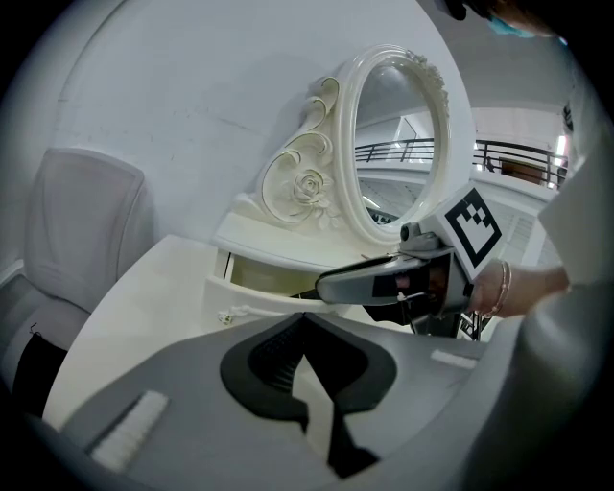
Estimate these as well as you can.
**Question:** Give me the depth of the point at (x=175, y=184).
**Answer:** Maybe 216 mm.

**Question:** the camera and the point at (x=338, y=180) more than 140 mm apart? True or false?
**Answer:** True

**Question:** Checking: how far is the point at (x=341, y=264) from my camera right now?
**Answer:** 234 mm, roughly.

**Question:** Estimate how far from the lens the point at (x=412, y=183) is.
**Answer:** Around 2904 mm.

